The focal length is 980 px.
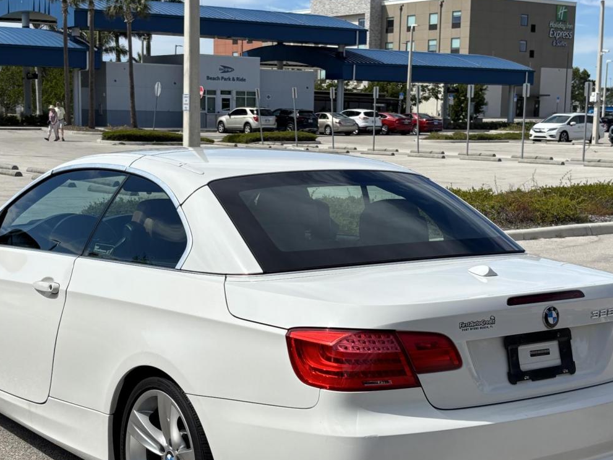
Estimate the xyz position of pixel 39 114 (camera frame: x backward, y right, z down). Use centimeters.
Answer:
(-6888, -1884, -816)

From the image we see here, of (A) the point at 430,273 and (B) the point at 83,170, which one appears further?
(B) the point at 83,170

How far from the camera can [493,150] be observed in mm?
46191

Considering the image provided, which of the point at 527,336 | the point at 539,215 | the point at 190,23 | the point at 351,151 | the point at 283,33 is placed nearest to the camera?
the point at 527,336

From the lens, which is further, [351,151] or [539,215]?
[351,151]

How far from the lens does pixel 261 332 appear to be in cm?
334

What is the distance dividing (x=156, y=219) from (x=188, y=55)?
16902 millimetres

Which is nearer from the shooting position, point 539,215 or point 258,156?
point 258,156

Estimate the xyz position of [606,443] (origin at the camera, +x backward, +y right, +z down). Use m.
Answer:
(-3.61, 1.11, 0.79)

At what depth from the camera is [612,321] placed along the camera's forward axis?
375 centimetres

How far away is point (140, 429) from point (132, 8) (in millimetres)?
60848

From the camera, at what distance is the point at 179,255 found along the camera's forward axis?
390 cm

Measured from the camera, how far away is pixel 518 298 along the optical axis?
136 inches

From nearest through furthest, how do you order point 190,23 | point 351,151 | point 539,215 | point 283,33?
point 539,215, point 190,23, point 351,151, point 283,33

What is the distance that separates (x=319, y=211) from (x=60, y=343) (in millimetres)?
1273

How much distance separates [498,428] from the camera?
3.28m

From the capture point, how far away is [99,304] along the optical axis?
4.04m

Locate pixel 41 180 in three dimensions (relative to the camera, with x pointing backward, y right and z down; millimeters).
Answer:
(-5099, -1385, -259)

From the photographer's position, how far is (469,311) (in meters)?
3.33

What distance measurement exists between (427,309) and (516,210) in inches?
461

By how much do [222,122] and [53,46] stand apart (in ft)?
39.3

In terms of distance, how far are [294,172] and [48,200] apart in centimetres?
143

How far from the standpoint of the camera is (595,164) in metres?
34.0
